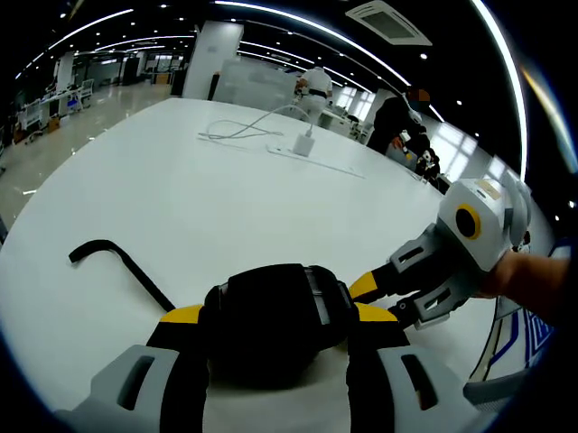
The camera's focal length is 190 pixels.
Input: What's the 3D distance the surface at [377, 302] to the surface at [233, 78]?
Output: about 110.1 centimeters
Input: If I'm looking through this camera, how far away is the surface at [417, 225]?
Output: about 42.3 centimeters
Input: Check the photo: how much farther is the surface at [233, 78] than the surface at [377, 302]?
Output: about 58.8 centimeters
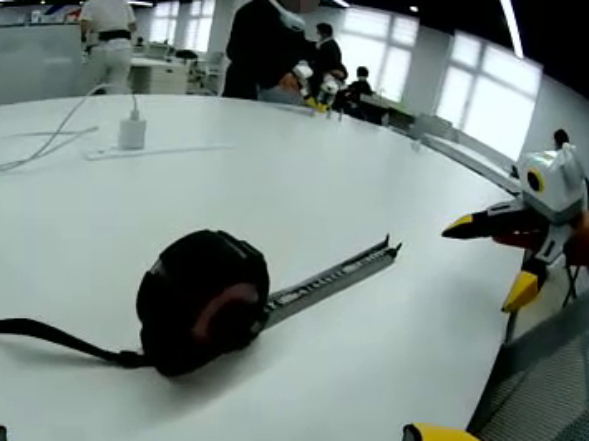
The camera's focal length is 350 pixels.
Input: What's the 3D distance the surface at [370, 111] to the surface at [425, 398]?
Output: about 212.9 centimeters
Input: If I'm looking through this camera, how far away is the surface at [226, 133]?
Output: about 79.9 centimeters
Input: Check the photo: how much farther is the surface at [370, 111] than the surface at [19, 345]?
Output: about 199.6 centimeters
